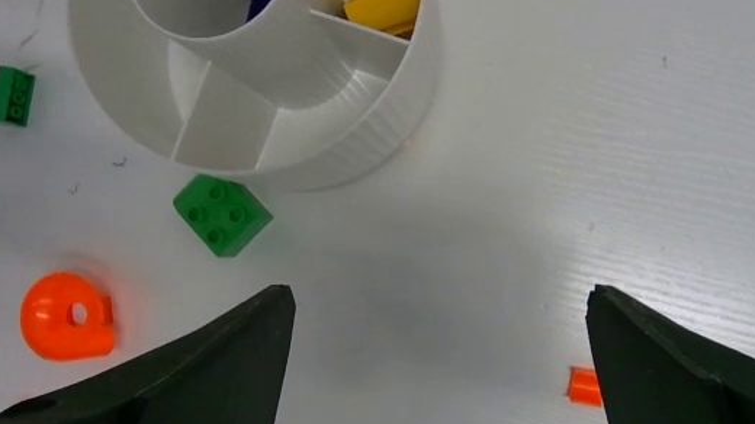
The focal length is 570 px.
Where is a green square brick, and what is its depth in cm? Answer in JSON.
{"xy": [221, 209], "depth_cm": 29.7}
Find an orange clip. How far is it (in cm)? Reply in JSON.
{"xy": [66, 317], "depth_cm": 31.3}
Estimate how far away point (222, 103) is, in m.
0.25
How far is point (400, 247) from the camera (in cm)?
30.4
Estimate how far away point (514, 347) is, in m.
0.29
